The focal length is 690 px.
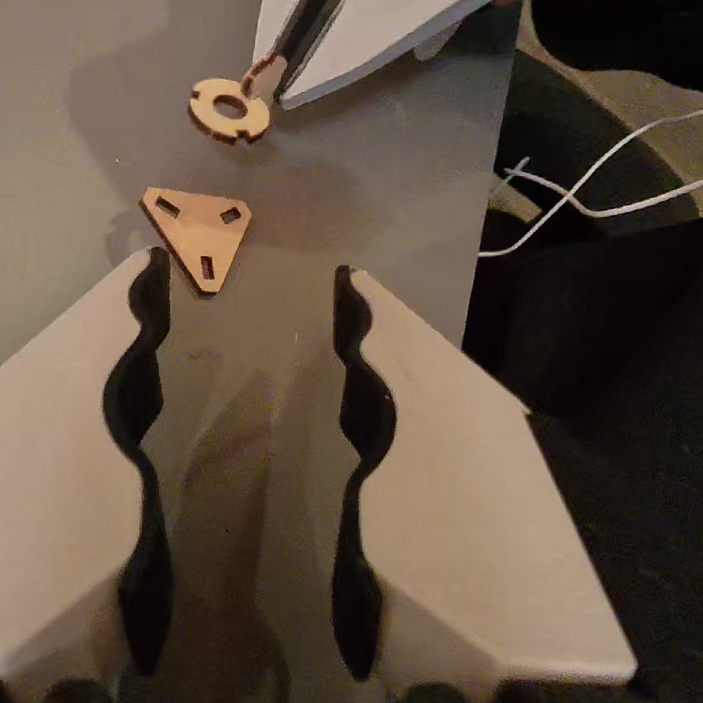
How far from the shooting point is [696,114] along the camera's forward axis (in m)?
1.834

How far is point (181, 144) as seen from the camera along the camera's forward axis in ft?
0.571

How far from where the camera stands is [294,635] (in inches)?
6.05

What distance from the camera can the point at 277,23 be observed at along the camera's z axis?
149mm

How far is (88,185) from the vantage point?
15.4 cm

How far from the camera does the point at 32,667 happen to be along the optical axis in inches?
2.39

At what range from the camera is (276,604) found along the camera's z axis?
153 mm

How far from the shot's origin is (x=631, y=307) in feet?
0.710

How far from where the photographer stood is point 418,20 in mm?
152
